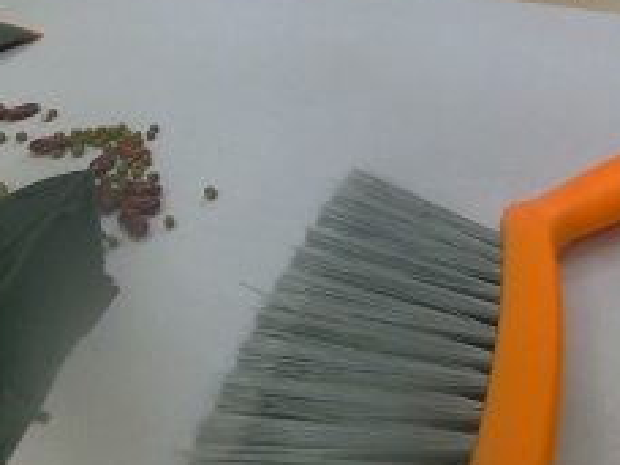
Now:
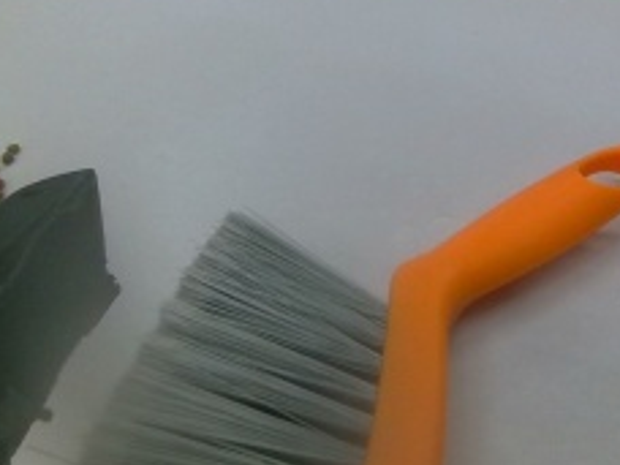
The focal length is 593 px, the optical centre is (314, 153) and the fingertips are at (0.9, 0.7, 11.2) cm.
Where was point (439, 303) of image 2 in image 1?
[548, 234]
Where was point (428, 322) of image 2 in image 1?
[540, 248]
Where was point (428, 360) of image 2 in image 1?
[543, 280]
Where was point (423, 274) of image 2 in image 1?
[532, 211]
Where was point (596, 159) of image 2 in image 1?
out of view
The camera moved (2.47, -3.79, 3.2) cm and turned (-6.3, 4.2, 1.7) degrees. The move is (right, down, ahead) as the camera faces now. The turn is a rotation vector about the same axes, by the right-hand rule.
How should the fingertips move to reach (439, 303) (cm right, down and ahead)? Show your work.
Match in image 1: (548, 234)
Lens distortion: small
With the camera's turn undone = (548, 234) rotated by (6.3, -4.2, -1.7) degrees = (499, 161)
Disparity in y = 161 - 303 = -142 px
Pixels from centre = 161 - 153 = 8 px
Depth = (focal length · move down - pixels from centre · move ahead) / disparity = (593 · (-3.79) - 8 · 3.2) / (-142) = (-2247.47 - 25.6) / (-142) = -2273.07 / (-142) = 16.0 cm
Right of the camera = (x - centre x) · depth / focal length = (439 - 314) · 16.0 / 593 = 3.4 cm
Down from the camera = (y - centre y) · depth / focal length = (303 - 153) · 16.0 / 593 = 4.0 cm
Offset = (right, down, depth) - fingertips = (3.4, 4.0, 16.0) - (0.9, 0.7, 11.2) = (2.5, 3.3, 4.8) cm
Between the fingers? no
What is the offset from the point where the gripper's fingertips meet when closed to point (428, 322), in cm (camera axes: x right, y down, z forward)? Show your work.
Match in image 1: (540, 248)
Lens distortion: small
With the camera's turn undone = (540, 248) rotated by (6.3, -4.2, -1.7) degrees = (491, 175)
Disparity in y = 175 - 322 = -147 px
Pixels from centre = 175 - 153 = 22 px
Depth = (focal length · move down - pixels from centre · move ahead) / disparity = (593 · (-3.79) - 22 · 3.2) / (-147) = (-2247.47 - 70.4) / (-147) = -2317.87 / (-147) = 15.8 cm
Right of the camera = (x - centre x) · depth / focal length = (428 - 314) · 15.8 / 593 = 3.0 cm
Down from the camera = (y - centre y) · depth / focal length = (322 - 153) · 15.8 / 593 = 4.5 cm
Offset = (right, down, depth) - fingertips = (3.0, 4.5, 15.8) - (0.9, 0.7, 11.2) = (2.1, 3.8, 4.6) cm
Between the fingers? no
